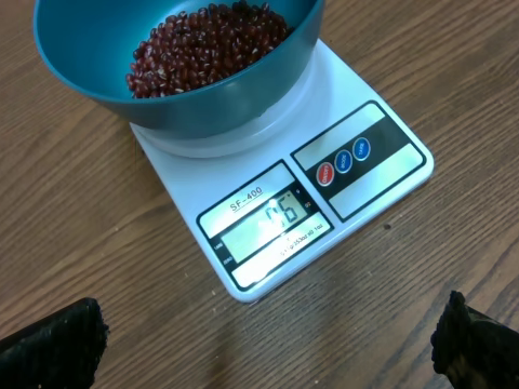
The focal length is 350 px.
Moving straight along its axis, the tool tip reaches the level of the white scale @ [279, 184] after 133mm.
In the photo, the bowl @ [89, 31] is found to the left of the gripper.
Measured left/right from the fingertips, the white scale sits 2mm to the right.
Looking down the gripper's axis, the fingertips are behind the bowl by 178mm.
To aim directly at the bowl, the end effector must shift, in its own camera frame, up.
